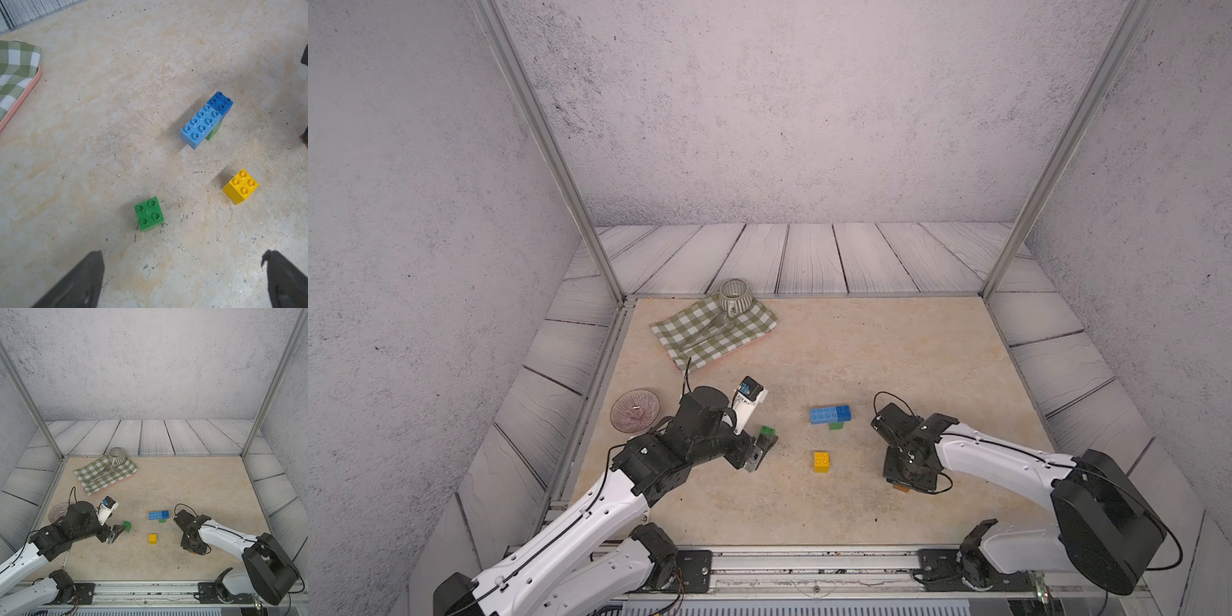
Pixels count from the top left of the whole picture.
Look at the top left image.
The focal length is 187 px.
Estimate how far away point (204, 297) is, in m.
0.24
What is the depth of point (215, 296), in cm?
24.1
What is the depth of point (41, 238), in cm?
25.1
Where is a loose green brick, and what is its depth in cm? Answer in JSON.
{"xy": [149, 213], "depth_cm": 23.8}
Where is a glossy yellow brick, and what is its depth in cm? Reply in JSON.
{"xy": [241, 186], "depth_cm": 26.3}
